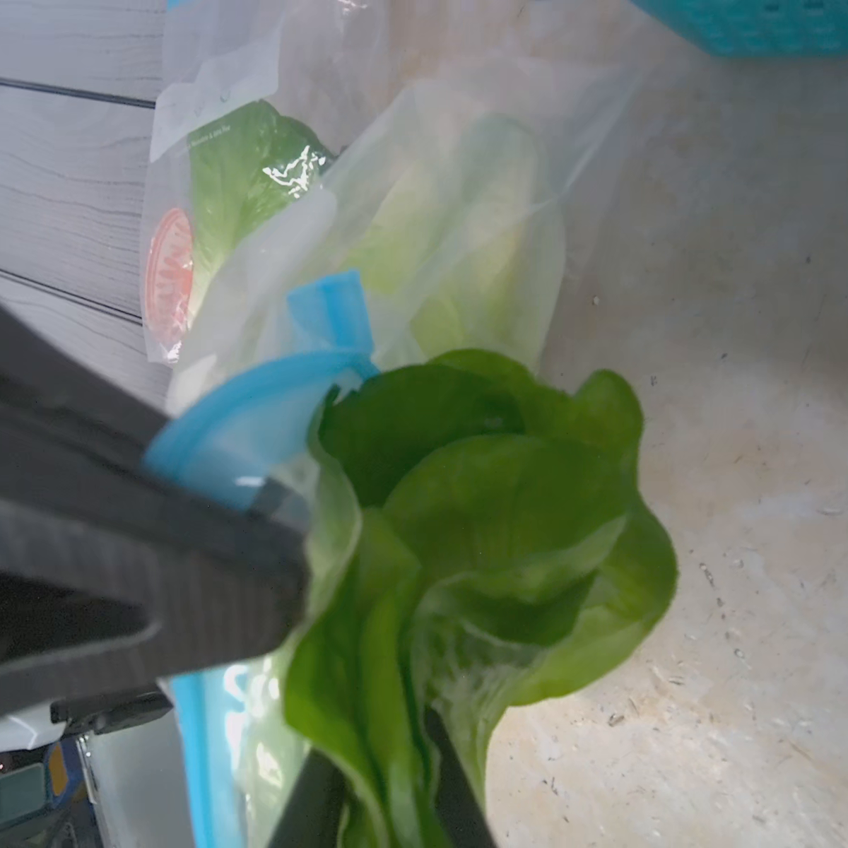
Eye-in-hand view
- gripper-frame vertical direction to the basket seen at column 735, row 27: Up.
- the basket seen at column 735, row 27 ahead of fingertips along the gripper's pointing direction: 0.15 meters.
